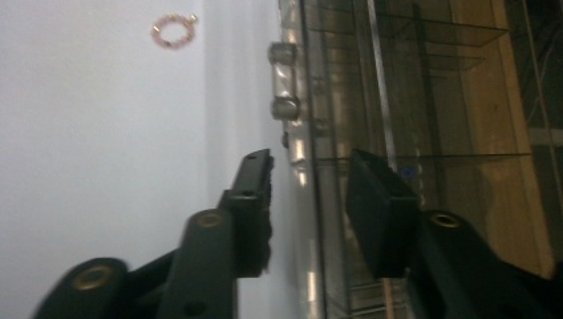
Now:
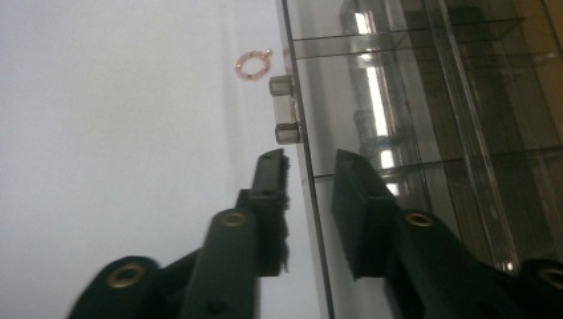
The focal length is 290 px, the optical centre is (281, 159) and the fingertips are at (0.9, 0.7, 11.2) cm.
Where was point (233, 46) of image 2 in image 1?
[151, 6]
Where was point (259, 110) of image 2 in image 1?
[177, 85]
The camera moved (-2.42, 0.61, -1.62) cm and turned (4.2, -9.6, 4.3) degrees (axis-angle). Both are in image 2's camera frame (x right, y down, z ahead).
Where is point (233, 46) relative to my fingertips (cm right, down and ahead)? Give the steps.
In image 1: (151, 6)
Lens distortion: small
Corrected for the turn = (151, 6) rotated by (-4.2, 9.6, -4.3) degrees = (200, 48)
Parallax in x = 200 − 233 = -33 px
Pixels from centre = 200 − 281 = -81 px
Depth = (focal length × move right − pixels from centre × move ahead) ÷ parallax = (290 × (-2.42) − (-81) × (-1.62)) ÷ (-33) = (-701.8 − 131.22) ÷ (-33) = -833.02 ÷ (-33) = 25.2 cm
Right of the camera = (x − centre x) × depth ÷ focal length = (233 − 281) × 25.2 ÷ 290 = -4.2 cm
Down from the camera = (y − centre y) × depth ÷ focal length = (46 − 159) × 25.2 ÷ 290 = -9.8 cm
Offset = (right, down, depth) − fingertips = (-4.2, -9.8, 25.2) − (0.9, 0.7, 11.2) = (-5.1, -10.5, 14.0) cm
Between the fingers? no
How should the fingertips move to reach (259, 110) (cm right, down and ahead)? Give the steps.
In image 1: (177, 85)
Lens distortion: small
Corrected for the turn = (177, 85) rotated by (-4.2, 9.6, -4.3) degrees = (226, 116)
Parallax in x = 226 − 259 = -33 px
Pixels from centre = 226 − 281 = -55 px
Depth = (focal length × move right − pixels from centre × move ahead) ÷ parallax = (290 × (-2.42) − (-55) × (-1.62)) ÷ (-33) = (-701.8 − 89.1) ÷ (-33) = -790.9 ÷ (-33) = 24.0 cm
Right of the camera = (x − centre x) × depth ÷ focal length = (259 − 281) × 24.0 ÷ 290 = -1.8 cm
Down from the camera = (y − centre y) × depth ÷ focal length = (110 − 159) × 24.0 ÷ 290 = -4.1 cm
Offset = (right, down, depth) − fingertips = (-1.8, -4.1, 24.0) − (0.9, 0.7, 11.2) = (-2.7, -4.8, 12.8) cm
Between the fingers? no
